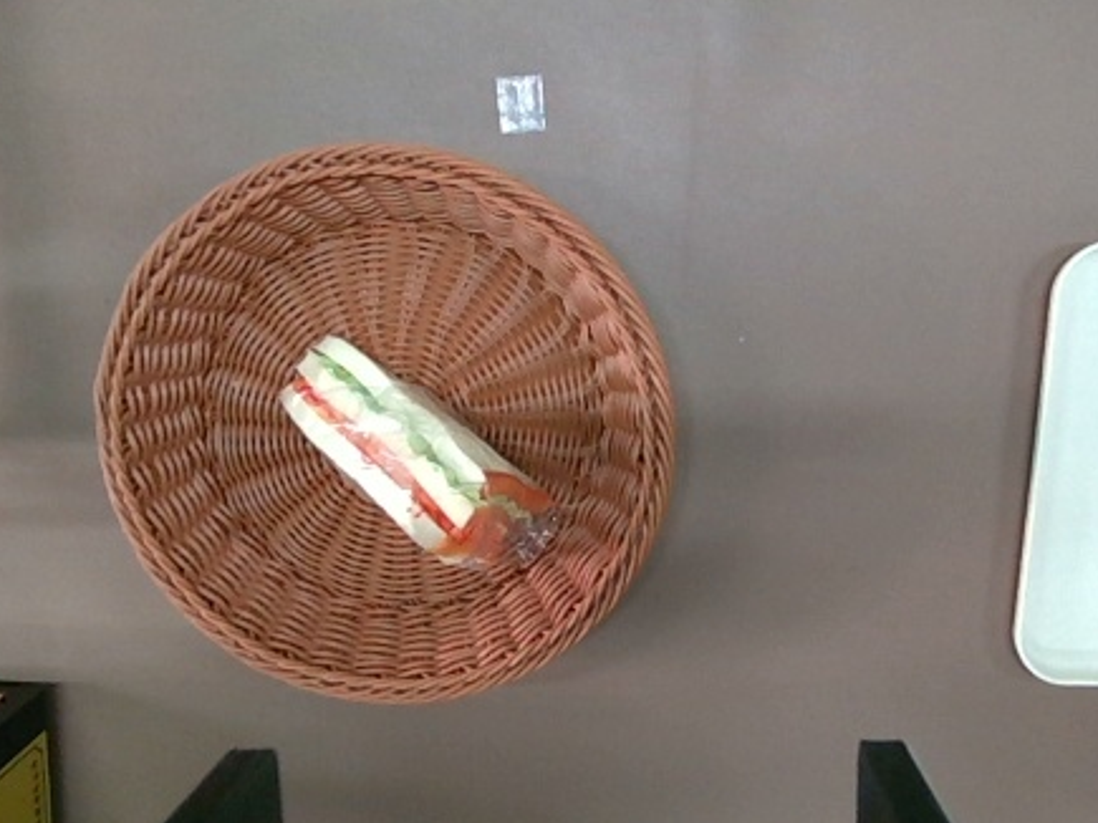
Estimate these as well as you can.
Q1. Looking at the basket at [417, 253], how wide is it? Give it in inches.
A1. The estimated width of the basket at [417, 253] is 12 in.

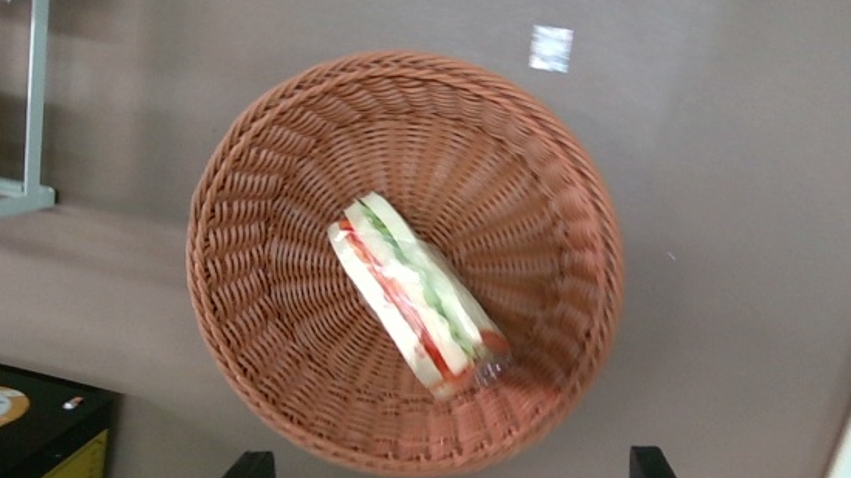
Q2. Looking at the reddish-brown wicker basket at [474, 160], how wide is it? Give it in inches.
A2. The estimated width of the reddish-brown wicker basket at [474, 160] is 12 in.

